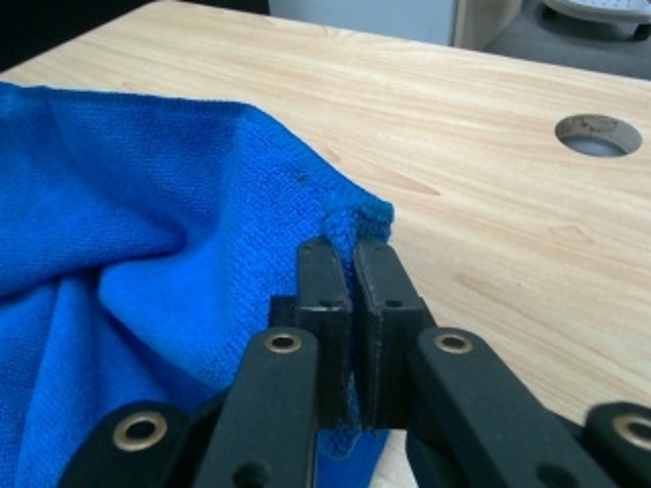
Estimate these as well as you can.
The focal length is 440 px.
Give me the range from the camera to pixel (17, 155).
20.5 cm
Say whether pixel (41, 76) sits closer to the lens than the cloth at pixel (125, 232) does.
no
At what distance from the camera does pixel (448, 204) appear?
26.5 cm
What's the range from the camera to pixel (310, 407)?
5.6 cm
How far do you reckon pixel (448, 204) is from the cloth at pixel (125, 232)?
17.9 cm
